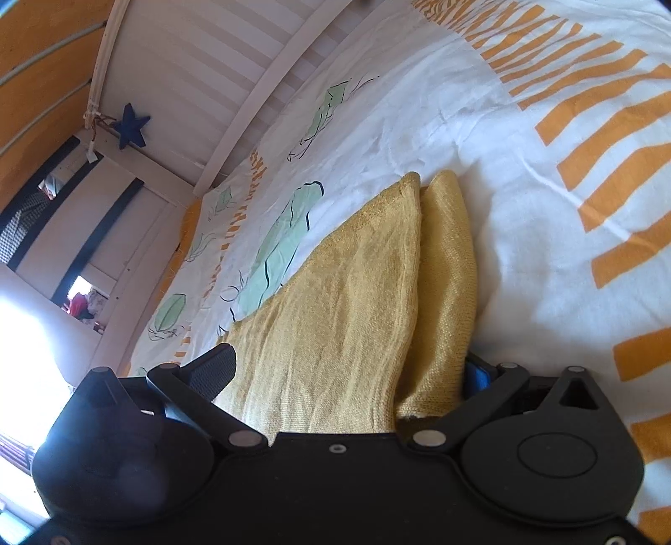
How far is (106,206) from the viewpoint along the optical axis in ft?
3.520

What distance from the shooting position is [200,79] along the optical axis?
3.140ft

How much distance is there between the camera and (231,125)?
1084 millimetres

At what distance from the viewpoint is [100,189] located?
1069 mm

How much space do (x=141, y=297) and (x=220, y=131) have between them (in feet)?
2.490

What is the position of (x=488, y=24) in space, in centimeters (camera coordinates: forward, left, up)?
(23.7, -16.8, 28.1)

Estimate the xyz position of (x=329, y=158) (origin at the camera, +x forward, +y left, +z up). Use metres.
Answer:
(0.446, 0.015, 0.173)

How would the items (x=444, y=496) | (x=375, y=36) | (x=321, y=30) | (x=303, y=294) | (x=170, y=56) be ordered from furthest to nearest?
(x=170, y=56), (x=321, y=30), (x=375, y=36), (x=303, y=294), (x=444, y=496)

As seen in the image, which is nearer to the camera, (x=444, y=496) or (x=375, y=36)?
(x=444, y=496)

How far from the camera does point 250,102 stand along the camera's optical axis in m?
1.001

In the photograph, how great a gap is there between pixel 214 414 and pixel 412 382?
0.250 ft

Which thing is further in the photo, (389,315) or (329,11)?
(329,11)

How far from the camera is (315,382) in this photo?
0.570 feet

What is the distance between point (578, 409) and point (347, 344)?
5.07 inches

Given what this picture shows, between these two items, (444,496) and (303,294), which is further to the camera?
(303,294)

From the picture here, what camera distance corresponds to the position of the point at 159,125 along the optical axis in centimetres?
113.2

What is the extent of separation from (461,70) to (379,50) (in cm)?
53.1

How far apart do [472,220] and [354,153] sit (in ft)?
0.829

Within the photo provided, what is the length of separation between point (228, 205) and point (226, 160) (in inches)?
11.40

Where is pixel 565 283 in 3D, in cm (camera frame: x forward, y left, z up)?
(9.0, -8.1, -0.3)

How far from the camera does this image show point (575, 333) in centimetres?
7.9

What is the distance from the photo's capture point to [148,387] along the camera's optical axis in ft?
0.250

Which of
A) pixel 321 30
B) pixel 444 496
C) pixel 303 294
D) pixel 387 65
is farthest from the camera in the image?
pixel 321 30
